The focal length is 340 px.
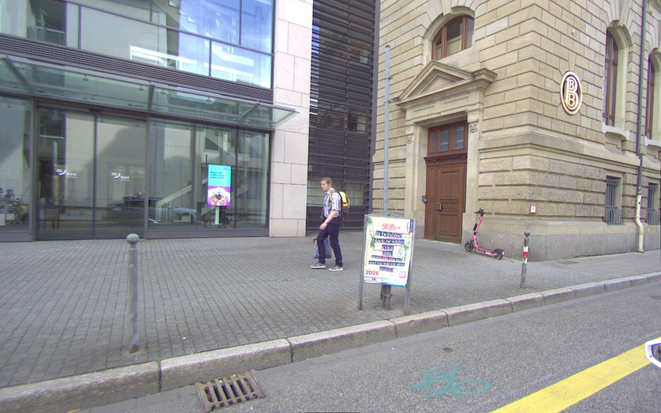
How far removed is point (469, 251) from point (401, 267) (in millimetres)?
3258

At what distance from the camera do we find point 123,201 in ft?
30.7

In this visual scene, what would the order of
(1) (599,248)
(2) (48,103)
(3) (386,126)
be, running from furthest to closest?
(1) (599,248)
(2) (48,103)
(3) (386,126)

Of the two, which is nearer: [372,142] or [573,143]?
[573,143]

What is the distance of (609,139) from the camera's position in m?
11.9

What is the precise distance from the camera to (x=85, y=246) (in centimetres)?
749

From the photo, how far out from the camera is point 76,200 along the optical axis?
22987 millimetres

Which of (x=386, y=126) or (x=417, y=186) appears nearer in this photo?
(x=386, y=126)

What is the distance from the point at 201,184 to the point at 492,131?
2486cm

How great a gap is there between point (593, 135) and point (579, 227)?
301 cm

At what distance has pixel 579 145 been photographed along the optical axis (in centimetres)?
1023

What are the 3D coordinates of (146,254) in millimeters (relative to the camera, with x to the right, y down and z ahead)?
(-3889, 903, 7055)

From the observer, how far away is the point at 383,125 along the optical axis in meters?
4.67

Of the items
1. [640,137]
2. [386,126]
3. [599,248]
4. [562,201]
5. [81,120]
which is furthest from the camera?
[81,120]

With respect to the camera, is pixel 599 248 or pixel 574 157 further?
pixel 599 248

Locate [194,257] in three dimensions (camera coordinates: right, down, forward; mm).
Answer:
(-2832, 959, 6918)

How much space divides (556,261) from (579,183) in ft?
10.7

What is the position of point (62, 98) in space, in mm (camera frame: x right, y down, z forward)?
(-6724, -2639, 8430)

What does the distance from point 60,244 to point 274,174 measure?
225 inches

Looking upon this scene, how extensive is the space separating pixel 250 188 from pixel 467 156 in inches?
951

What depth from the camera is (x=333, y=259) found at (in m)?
6.88

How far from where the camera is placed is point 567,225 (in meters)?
10.0

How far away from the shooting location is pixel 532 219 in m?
9.09
